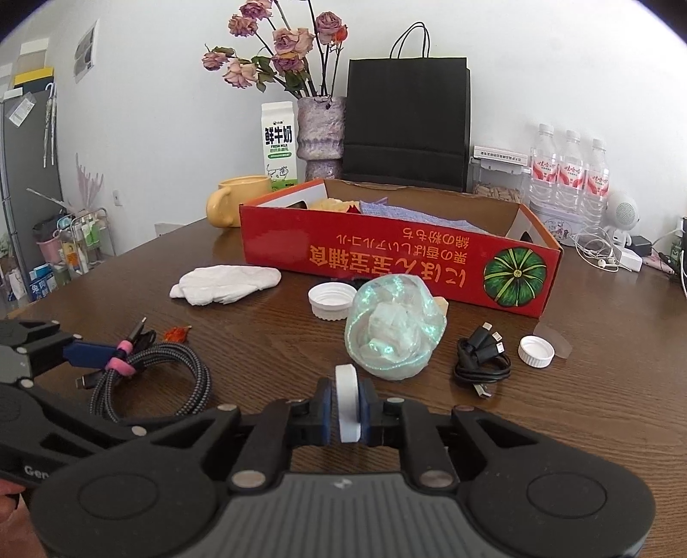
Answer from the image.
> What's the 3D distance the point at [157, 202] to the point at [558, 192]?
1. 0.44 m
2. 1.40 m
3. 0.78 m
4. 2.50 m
2
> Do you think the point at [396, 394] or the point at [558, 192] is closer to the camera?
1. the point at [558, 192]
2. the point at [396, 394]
2
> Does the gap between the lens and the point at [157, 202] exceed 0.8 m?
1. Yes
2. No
1
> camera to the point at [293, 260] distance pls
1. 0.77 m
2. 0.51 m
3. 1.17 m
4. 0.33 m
4
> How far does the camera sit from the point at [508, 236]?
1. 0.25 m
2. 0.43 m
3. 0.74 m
2
